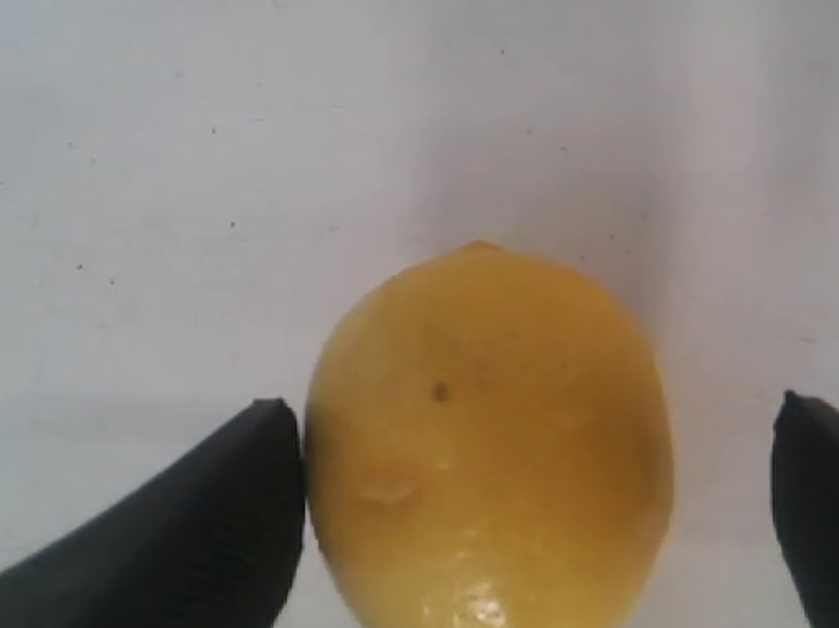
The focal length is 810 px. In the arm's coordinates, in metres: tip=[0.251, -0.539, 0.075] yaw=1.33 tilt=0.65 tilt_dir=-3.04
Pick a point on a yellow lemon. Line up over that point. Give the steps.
Yellow lemon: at (489, 458)
Going straight down, the gripper lands at: (538, 455)
Gap right in the image ~ 0.000 m
Gap up in the image ~ 0.000 m
Image right, in the arm's axes = (cos(yaw), sin(yaw)) = (cos(1.33), sin(1.33)) = (0.238, 0.971)
Image up, in the arm's axes = (-sin(yaw), cos(yaw)) = (-0.971, 0.238)
Move = gap right * image right + gap up * image up = 0.000 * (0.238, 0.971) + 0.000 * (-0.971, 0.238) = (0.000, 0.000) m
Goal = tip + move = (0.251, -0.539) + (0.000, 0.000) = (0.251, -0.539) m
Distance to move = sqrt(0.000**2 + 0.000**2) = 0.000 m
Already lined up (within 0.02 m)? 0.000 < 0.02, so yes
